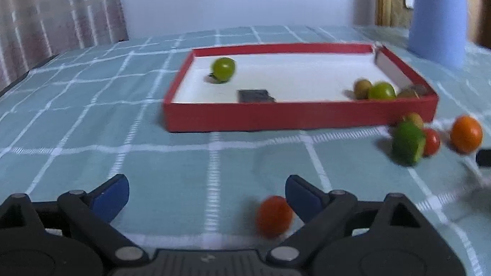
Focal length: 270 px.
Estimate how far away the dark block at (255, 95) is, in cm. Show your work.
Real size ≈ 3.1 cm
Edges: (237, 96), (270, 95)
Apparent size = √((270 - 237)² + (96 - 95)²) = 33 px
Distance from the camera = focal length · real size / apparent size = 270 · 3.1 / 33 = 25.4 cm
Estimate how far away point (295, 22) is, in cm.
105.4
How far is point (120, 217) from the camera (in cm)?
17.8
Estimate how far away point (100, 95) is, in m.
0.372
